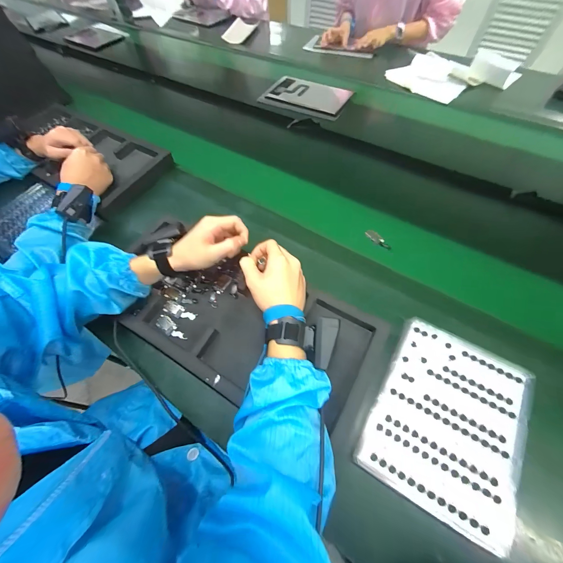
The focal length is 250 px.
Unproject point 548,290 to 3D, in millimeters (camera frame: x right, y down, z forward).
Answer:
(459, 15, 435)

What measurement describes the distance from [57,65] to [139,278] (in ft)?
4.25

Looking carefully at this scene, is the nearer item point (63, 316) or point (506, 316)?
point (63, 316)

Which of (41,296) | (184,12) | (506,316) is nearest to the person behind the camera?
(41,296)

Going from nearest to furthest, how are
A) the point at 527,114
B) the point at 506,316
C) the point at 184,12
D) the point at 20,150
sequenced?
the point at 506,316
the point at 20,150
the point at 527,114
the point at 184,12

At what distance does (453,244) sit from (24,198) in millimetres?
976

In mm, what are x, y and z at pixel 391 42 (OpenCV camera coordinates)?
(439, -958, 1011)

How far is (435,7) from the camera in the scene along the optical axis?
3.013ft

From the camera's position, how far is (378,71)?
2.900 ft

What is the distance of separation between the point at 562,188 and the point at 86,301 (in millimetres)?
1017

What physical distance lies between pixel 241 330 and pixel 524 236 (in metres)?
0.59

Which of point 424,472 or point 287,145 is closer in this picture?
point 424,472

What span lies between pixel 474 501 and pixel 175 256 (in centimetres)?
50.2

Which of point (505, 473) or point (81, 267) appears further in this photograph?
point (81, 267)

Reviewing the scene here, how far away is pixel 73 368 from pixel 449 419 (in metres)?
0.79

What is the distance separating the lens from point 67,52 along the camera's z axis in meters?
1.04

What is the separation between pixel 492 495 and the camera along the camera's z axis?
0.29 m

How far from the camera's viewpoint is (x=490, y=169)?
2.147ft

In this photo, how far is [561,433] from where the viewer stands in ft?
1.27

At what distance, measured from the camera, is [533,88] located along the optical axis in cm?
80.5

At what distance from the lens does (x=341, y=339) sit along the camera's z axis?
401mm

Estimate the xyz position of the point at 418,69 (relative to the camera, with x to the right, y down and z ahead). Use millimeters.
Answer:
(463, -716, 852)

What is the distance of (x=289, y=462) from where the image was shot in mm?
265
